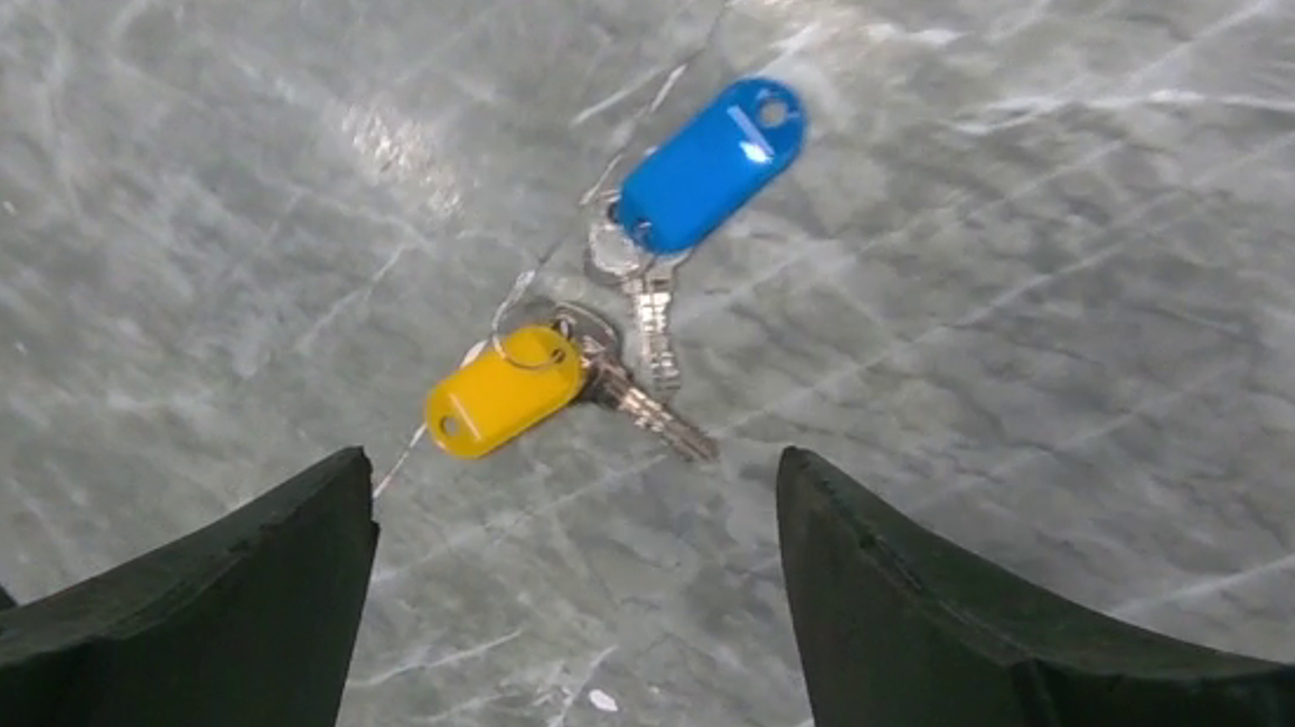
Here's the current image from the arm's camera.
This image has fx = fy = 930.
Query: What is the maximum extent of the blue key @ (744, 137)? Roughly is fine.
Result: 48 mm
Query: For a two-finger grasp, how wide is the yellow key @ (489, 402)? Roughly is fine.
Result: 23 mm
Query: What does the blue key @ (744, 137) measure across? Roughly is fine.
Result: 22 mm
